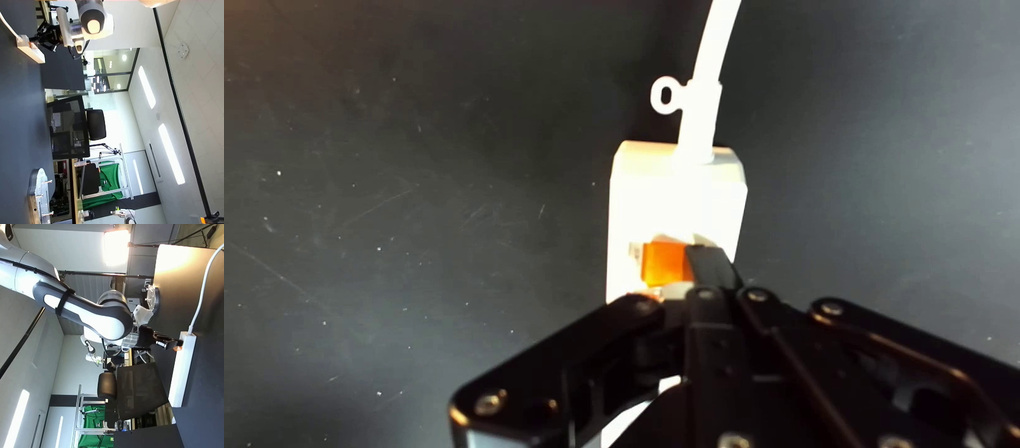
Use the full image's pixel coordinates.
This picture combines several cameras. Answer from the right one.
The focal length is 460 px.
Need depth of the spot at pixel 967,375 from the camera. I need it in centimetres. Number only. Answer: 9.6
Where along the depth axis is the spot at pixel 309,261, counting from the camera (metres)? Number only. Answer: 0.245
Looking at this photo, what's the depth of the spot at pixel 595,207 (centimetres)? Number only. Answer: 21.4
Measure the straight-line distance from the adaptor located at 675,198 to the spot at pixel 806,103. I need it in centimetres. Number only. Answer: 6.7
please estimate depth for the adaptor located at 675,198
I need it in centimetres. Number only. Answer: 17.1
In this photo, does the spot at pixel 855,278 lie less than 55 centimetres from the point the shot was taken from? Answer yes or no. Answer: Yes
